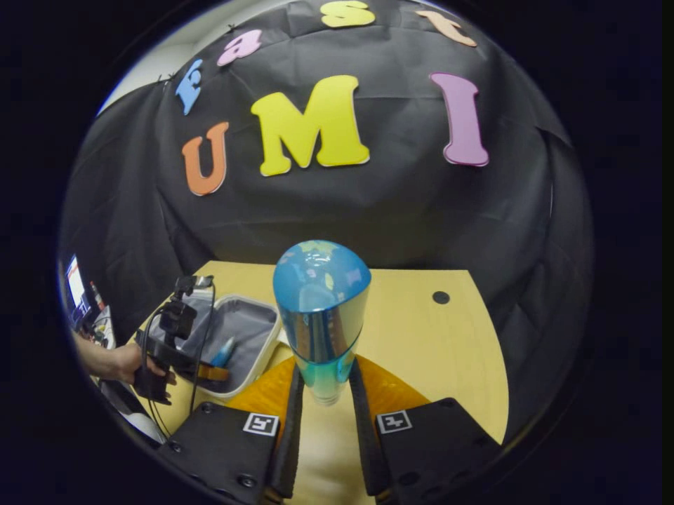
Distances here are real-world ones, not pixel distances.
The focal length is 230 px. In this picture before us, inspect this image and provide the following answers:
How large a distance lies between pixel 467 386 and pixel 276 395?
40.7cm

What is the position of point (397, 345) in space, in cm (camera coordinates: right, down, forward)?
(13.6, 23.0, 43.1)

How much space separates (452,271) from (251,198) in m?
0.768

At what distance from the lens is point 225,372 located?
0.348 metres

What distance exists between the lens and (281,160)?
2.141ft

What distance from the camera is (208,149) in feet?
2.358

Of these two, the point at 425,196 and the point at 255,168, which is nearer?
the point at 425,196

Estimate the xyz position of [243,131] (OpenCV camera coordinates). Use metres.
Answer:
(-0.338, -0.510, 0.641)

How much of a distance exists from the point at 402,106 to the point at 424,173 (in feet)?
0.758

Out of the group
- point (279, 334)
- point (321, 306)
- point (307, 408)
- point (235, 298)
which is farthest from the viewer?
point (235, 298)

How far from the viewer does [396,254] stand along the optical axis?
70.4cm

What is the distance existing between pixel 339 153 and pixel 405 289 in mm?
488

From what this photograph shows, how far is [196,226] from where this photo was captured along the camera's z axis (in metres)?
0.934

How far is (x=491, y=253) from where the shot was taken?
0.619 meters

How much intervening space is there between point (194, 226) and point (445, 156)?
1125mm

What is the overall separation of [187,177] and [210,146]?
247 millimetres

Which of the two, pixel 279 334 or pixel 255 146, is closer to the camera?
pixel 279 334

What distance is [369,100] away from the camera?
47.5 centimetres

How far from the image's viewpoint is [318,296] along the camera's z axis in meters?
0.067

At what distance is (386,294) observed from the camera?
1.970 feet

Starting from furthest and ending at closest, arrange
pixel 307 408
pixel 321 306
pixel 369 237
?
pixel 369 237, pixel 307 408, pixel 321 306

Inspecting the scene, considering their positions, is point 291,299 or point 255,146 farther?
point 255,146

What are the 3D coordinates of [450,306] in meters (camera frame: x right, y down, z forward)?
(0.303, 0.162, 0.514)
